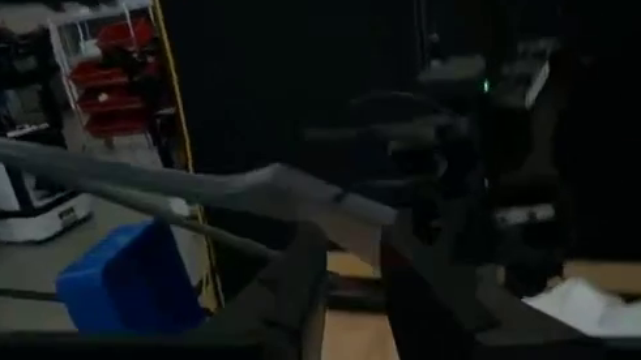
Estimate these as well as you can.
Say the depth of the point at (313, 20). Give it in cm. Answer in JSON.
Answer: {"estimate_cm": 111.4}
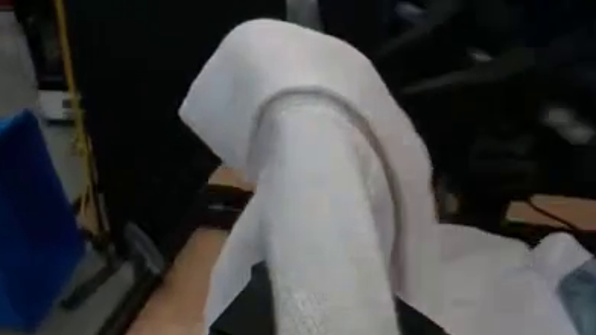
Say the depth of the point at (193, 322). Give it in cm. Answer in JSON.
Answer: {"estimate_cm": 51.7}
